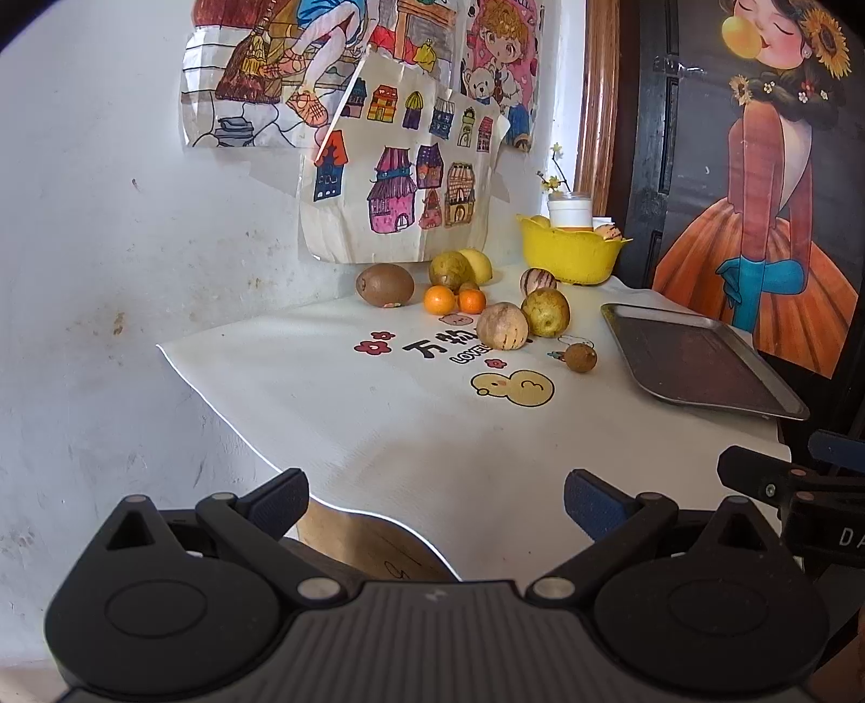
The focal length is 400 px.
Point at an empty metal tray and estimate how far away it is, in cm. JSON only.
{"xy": [697, 363], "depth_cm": 38.5}
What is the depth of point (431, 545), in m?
0.150
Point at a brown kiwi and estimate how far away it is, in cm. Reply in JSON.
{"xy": [385, 284], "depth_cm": 41.9}
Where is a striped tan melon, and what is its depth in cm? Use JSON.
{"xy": [503, 326], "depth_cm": 34.6}
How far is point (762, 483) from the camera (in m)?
0.122
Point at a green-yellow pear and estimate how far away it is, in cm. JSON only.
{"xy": [547, 312], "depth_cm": 37.9}
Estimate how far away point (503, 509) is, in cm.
18.5
